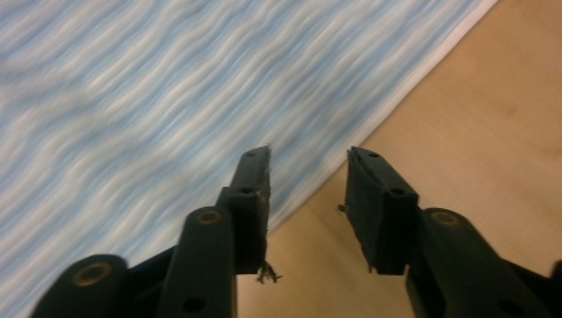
<question>Q: distance between point (x=61, y=220) and point (x=339, y=211) in millimetres? Just the number.</question>
<answer>152</answer>
<question>Tell me how far into the scene point (x=339, y=211) sits, measured from the camera. (Unit: millimetres) Just the number.</question>
<answer>158</answer>
<question>What distance is point (x=90, y=251) from the camera at in millimetres? Just the number.</question>
<answer>154</answer>
<question>How far into the scene is point (x=273, y=167), counting from the camera in millimetres? Just the number.</question>
<answer>161</answer>
<question>I want to know how far point (x=61, y=220) is from the camera. (Unit: millimetres) Just the number.</question>
<answer>155</answer>
